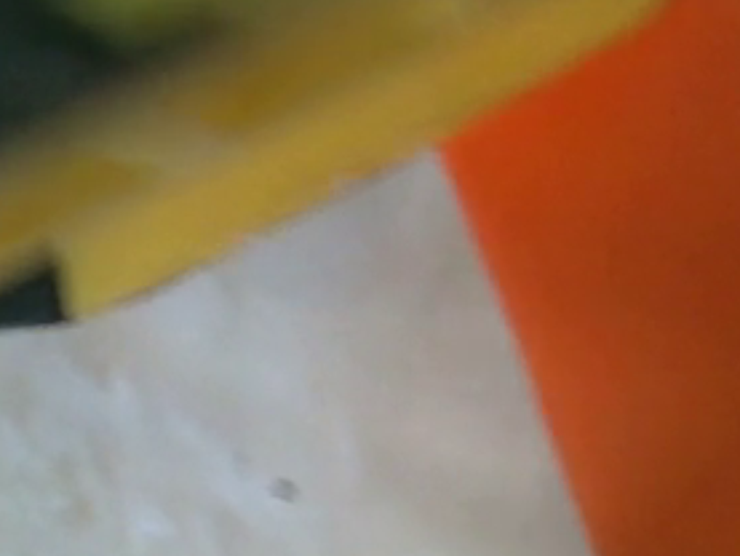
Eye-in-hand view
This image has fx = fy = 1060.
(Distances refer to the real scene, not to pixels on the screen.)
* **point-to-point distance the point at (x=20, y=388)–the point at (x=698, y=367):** 15 cm
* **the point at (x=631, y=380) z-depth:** 10 cm
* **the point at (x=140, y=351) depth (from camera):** 17 cm
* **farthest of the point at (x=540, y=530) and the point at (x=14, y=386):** the point at (x=14, y=386)
